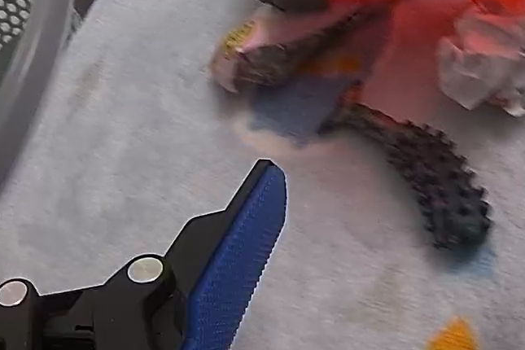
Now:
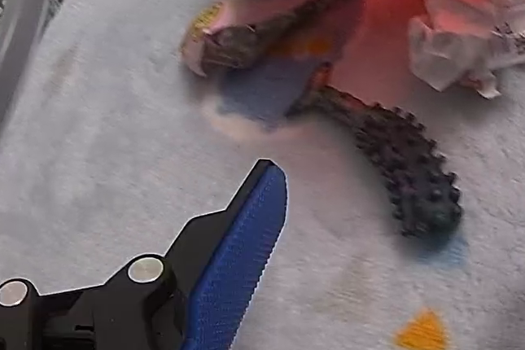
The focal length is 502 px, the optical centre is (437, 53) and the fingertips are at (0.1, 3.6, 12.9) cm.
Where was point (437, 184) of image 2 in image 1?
[467, 198]
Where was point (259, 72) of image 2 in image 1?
[290, 90]
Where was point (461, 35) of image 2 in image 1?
[490, 56]
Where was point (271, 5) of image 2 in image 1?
[302, 25]
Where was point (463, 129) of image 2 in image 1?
[491, 145]
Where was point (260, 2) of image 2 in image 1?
[291, 21]
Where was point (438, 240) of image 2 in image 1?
[468, 251]
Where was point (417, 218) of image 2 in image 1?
[448, 231]
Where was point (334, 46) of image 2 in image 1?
[363, 65]
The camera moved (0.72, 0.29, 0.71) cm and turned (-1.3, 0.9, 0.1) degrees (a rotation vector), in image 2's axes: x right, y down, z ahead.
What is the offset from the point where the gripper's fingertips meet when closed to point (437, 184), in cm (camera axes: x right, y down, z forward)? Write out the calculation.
In image 1: (467, 198)
Lens distortion: too large to triangulate
Depth ≈ 14.4 cm
Right of the camera = (x − centre x) × depth / focal length = (437 − 437) × 14.4 / 502 = 0.0 cm
Down from the camera = (y − centre y) × depth / focal length = (184 − 53) × 14.4 / 502 = 3.8 cm
Offset = (right, down, depth) − fingertips = (0.0, 3.8, 14.4) − (0.1, 3.6, 12.9) = (-0.1, 0.2, 1.5) cm
Between the fingers? maybe
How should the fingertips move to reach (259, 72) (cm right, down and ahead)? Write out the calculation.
In image 1: (290, 90)
Lens distortion: too large to triangulate
Depth ≈ 18.5 cm
Right of the camera ≈ -6.9 cm
Down from the camera ≈ 0.8 cm
Offset = (right, down, depth) − fingertips = (-6.9, 0.8, 18.5) − (0.1, 3.6, 12.9) = (-7.0, -2.8, 5.6) cm
Between the fingers? no
